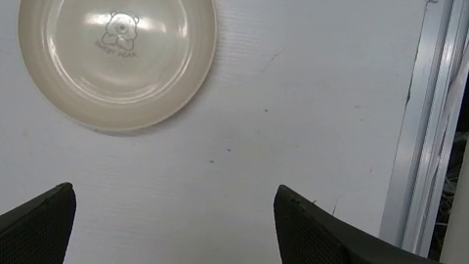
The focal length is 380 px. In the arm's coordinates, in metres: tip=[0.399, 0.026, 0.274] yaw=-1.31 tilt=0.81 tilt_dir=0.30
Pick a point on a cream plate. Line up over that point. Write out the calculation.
Cream plate: at (118, 25)
Going straight down, the gripper lands at: (194, 146)
Offset right in the picture: about -0.080 m
Offset up in the picture: about 0.125 m
Picture right, in the arm's axes = (cos(yaw), sin(yaw)) = (cos(-1.31), sin(-1.31)) = (0.258, -0.966)
Picture up, in the arm's axes = (-sin(yaw), cos(yaw)) = (0.966, 0.258)
Move = offset right * picture right + offset up * picture up = -0.080 * (0.258, -0.966) + 0.125 * (0.966, 0.258) = (0.100, 0.110) m
Goal = tip + move = (0.399, 0.026) + (0.100, 0.110) = (0.499, 0.136) m
Length of the move = sqrt(0.100^2 + 0.110^2) = 0.149 m
Lined up before moving (within 0.02 m)? 0.149 >= 0.02, so no
